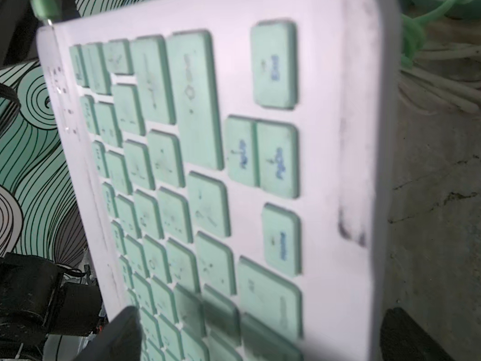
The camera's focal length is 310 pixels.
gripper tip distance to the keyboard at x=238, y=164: 0.056 meters.
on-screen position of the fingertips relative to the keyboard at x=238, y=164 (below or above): Below.
